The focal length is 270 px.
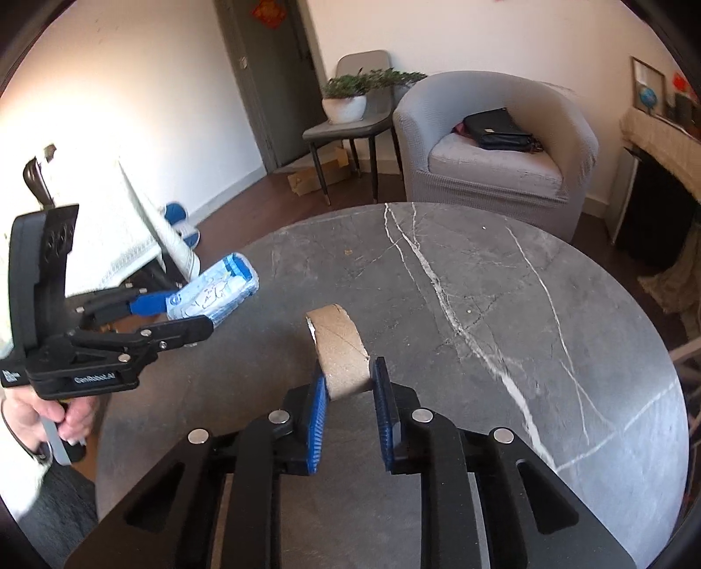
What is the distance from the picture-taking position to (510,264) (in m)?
0.19

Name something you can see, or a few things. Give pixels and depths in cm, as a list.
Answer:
- white cloth [123,232]: 46.6 cm
- brown cardboard tape roll [338,346]: 11.6 cm

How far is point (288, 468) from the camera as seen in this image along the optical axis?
0.208 ft

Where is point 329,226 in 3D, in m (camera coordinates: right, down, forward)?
(-0.022, -0.072, 0.275)

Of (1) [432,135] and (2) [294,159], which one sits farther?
(2) [294,159]

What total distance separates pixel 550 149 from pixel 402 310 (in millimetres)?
1028

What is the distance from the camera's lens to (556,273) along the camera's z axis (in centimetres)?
17.2

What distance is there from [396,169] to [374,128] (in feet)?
1.82

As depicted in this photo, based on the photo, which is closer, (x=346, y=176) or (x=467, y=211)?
(x=467, y=211)

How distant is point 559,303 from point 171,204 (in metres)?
2.12

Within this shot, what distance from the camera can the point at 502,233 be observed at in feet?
0.71

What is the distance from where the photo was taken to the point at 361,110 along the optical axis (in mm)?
1115

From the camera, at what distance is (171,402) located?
16.0 centimetres

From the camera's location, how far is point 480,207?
2.742 feet

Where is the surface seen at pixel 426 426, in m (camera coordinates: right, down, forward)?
(0.022, 0.038, 0.069)

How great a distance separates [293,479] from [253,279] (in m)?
0.13

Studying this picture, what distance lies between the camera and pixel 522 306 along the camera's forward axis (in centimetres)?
16.2

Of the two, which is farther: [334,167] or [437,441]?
[334,167]
